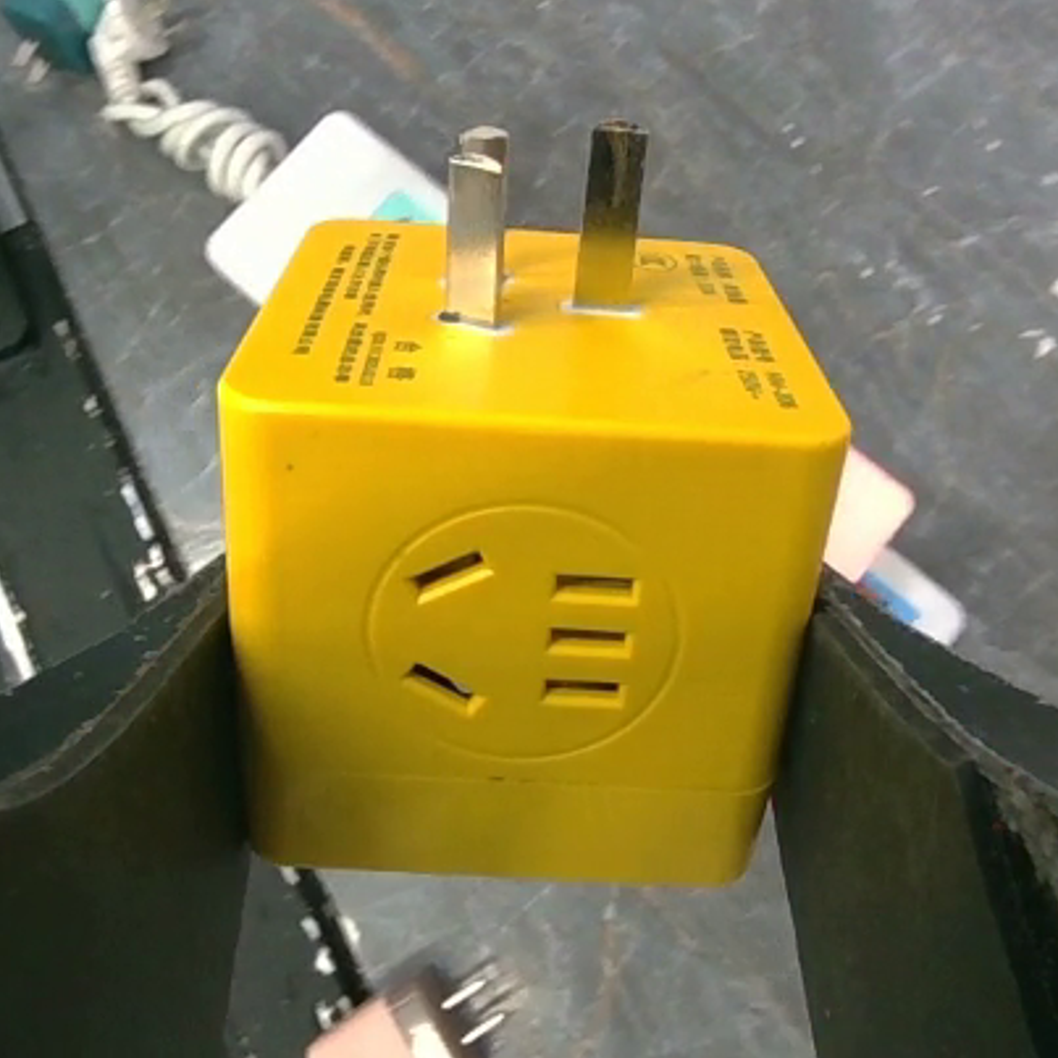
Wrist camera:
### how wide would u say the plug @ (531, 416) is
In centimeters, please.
5.6

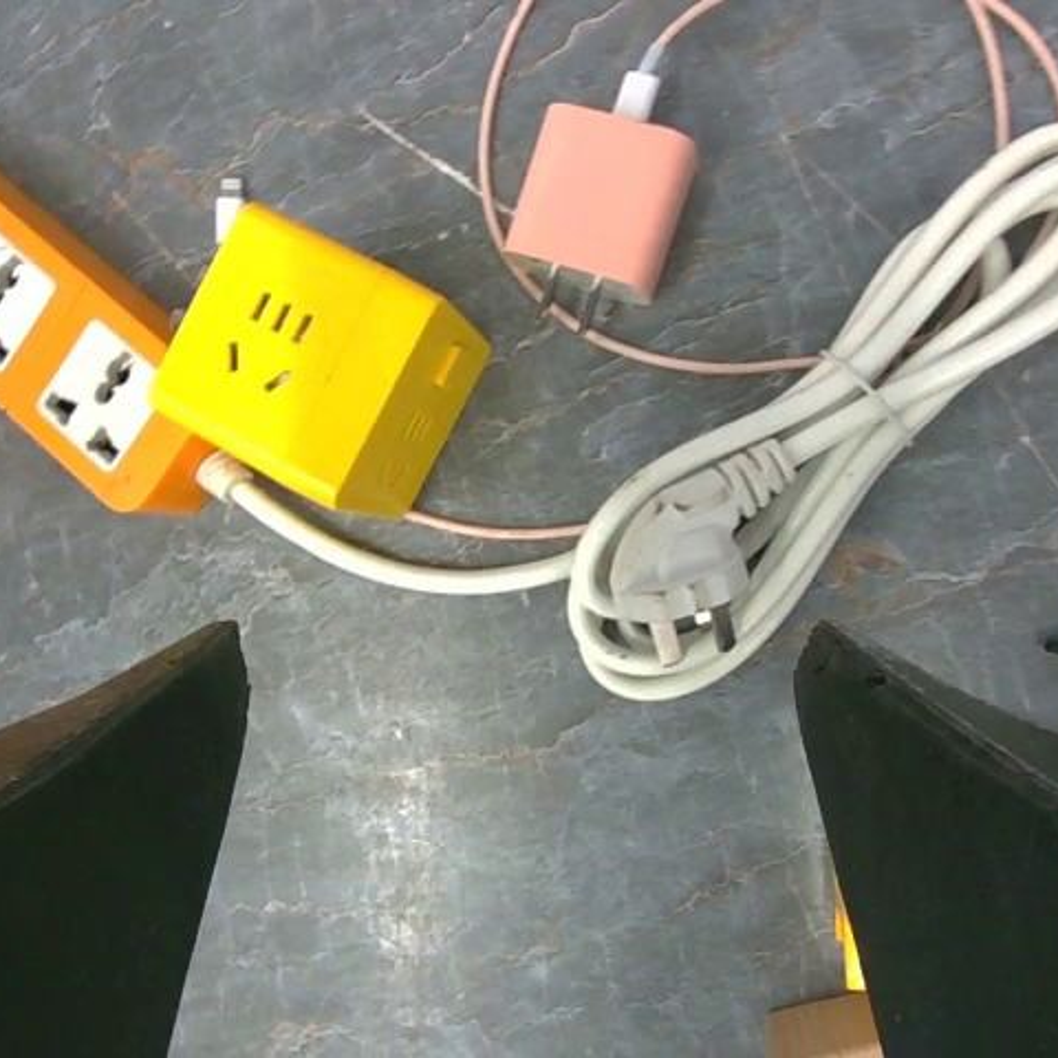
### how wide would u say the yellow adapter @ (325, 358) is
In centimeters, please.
7.7

